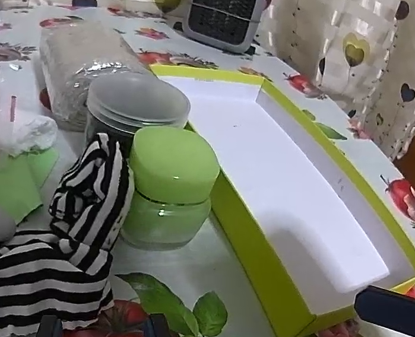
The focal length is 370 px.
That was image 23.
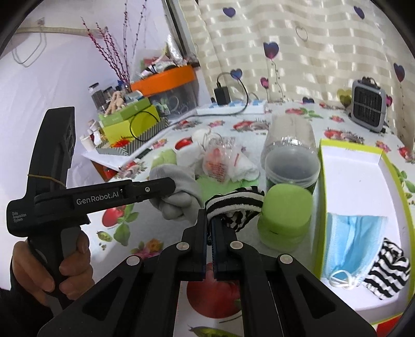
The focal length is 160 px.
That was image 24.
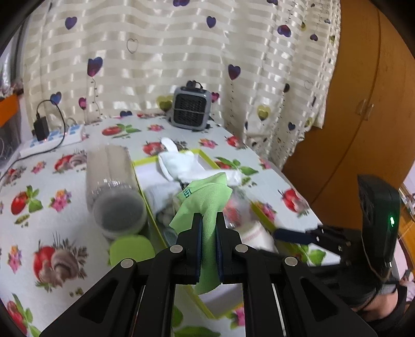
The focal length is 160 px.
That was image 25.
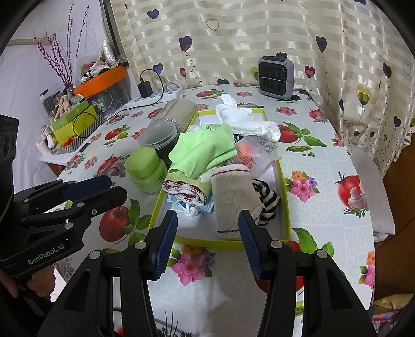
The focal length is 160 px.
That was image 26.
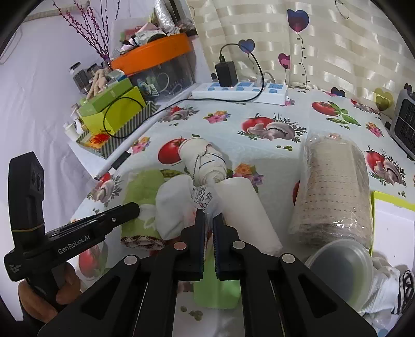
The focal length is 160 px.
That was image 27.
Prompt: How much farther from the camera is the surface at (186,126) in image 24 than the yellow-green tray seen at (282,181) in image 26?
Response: 34.6 cm

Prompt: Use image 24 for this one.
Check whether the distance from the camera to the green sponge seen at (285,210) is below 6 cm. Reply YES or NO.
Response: NO

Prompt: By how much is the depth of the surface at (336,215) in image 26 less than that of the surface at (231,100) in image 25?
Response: 43.9 cm

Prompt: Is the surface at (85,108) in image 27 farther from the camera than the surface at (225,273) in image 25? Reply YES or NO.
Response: YES

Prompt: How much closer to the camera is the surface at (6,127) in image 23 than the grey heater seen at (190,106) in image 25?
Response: 22.2 cm

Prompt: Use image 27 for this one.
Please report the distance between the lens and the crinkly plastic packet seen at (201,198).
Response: 13.4 cm

